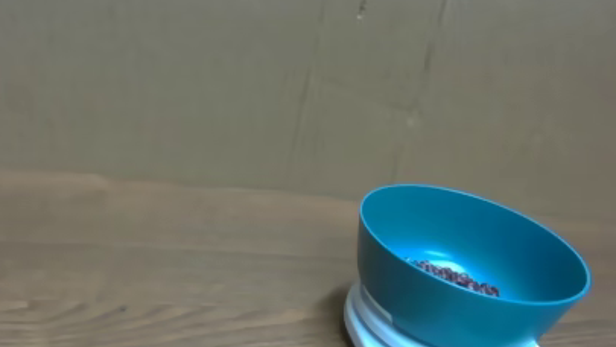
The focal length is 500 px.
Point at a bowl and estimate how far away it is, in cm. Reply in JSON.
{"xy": [428, 224], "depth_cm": 44.2}
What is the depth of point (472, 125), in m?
0.652
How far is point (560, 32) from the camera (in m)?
0.612
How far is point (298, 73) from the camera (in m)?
0.576
